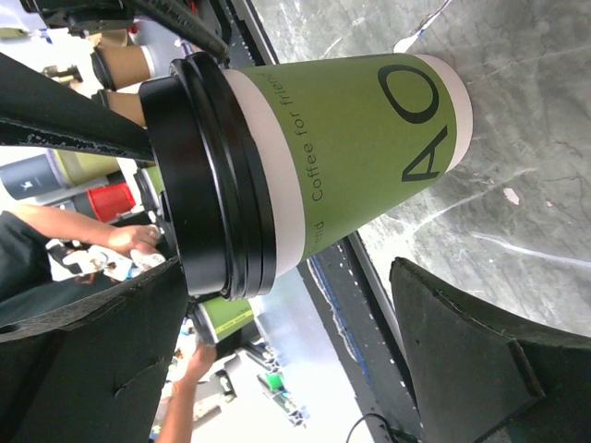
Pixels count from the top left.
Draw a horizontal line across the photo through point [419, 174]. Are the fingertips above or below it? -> below
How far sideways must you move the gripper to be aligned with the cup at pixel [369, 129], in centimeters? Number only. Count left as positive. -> -2.9
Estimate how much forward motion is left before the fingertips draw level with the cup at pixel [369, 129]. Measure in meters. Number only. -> 0.023
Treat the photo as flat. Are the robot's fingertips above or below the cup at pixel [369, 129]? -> below
